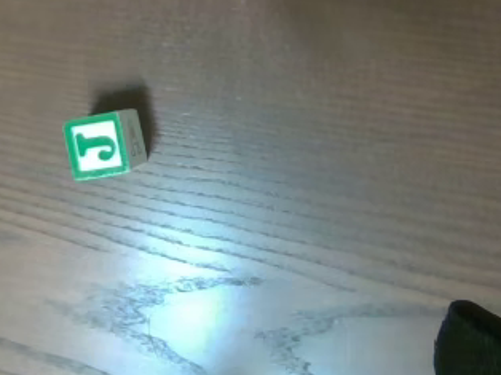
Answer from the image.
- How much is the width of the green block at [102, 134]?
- about 3.8 cm
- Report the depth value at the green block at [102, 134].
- about 24.5 cm
